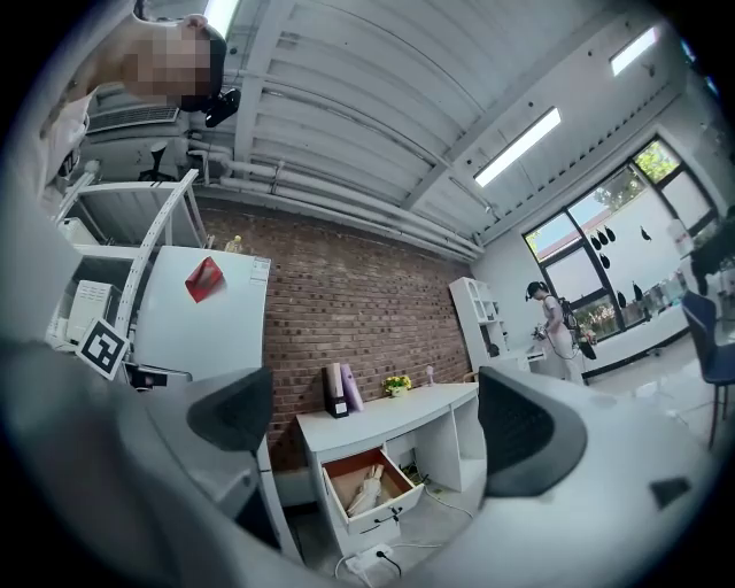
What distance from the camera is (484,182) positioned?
5.213ft

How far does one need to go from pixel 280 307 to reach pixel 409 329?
131.0 cm

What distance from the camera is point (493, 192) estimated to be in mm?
2195

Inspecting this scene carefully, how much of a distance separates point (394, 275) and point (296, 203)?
136.0 cm

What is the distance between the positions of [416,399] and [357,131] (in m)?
2.45

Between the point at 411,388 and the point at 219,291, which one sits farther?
the point at 411,388

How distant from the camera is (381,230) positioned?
229.7cm

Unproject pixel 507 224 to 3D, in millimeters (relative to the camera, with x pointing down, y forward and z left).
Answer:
(-1198, 2710, -2658)

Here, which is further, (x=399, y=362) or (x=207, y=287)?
(x=399, y=362)

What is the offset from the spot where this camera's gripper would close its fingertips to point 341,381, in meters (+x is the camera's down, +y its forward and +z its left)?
(0.580, 0.954, 0.173)

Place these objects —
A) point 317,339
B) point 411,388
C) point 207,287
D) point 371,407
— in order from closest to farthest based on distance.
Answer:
point 207,287, point 371,407, point 317,339, point 411,388

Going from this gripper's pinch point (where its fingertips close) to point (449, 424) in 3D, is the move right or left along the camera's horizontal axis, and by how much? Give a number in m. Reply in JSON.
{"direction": "right", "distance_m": 0.540}

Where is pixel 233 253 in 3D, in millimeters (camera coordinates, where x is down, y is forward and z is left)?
(-150, 656, 606)

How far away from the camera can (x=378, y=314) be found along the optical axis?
173.0cm

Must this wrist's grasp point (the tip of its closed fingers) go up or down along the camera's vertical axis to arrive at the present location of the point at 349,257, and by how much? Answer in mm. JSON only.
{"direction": "up", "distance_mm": 369}

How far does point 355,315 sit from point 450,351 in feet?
4.53

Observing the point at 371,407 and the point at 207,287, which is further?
the point at 371,407

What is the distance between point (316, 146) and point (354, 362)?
2138 mm

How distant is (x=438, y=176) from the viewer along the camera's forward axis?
69.59 inches

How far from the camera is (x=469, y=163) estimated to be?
175.9cm

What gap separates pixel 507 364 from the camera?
1.62 m

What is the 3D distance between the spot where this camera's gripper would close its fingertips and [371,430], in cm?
83.0

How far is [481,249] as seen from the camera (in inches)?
116.24

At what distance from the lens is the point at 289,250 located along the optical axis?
5.044ft

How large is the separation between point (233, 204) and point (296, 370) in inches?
67.40

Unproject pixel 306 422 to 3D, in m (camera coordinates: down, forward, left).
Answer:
(0.797, 0.835, 0.369)

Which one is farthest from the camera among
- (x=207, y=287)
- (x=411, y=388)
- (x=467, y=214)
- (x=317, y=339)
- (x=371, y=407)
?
(x=467, y=214)
